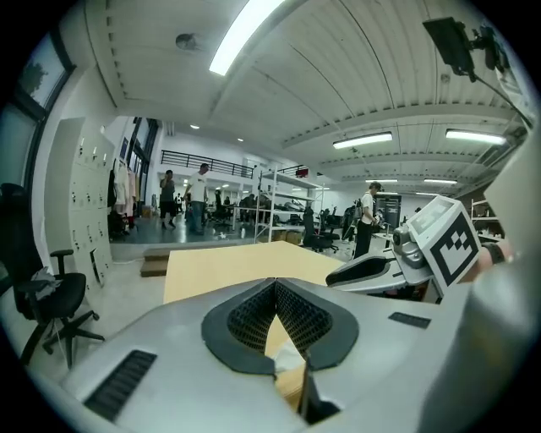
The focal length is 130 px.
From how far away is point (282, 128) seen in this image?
7.956ft

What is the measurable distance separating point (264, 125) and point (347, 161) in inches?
109.31

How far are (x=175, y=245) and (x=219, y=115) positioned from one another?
2.65 metres

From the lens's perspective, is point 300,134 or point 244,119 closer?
point 244,119

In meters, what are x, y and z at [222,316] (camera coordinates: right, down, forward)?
(-0.029, 0.059, 0.060)

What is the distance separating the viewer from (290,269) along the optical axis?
2.244 ft

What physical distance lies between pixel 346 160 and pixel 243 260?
4.25 metres

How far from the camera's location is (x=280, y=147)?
3.20 meters

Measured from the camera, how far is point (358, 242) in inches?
82.63

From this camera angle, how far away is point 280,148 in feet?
10.55

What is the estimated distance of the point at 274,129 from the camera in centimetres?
252.0

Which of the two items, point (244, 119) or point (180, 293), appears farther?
point (244, 119)

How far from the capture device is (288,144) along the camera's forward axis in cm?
296.0

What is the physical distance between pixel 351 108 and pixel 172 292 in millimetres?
2848

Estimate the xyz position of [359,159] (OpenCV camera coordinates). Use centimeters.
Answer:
(261.6, -170.7, 322.7)

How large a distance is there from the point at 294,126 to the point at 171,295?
3028 millimetres

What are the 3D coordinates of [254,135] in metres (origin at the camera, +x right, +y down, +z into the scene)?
(-0.412, -1.862, 2.659)

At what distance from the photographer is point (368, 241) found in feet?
6.61

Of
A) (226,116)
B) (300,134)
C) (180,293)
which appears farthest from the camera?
(300,134)

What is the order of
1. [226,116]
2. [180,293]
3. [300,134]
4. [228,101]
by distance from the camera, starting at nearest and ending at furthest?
[180,293]
[228,101]
[226,116]
[300,134]

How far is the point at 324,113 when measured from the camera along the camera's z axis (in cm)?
179.8

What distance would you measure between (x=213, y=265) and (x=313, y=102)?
2.47m
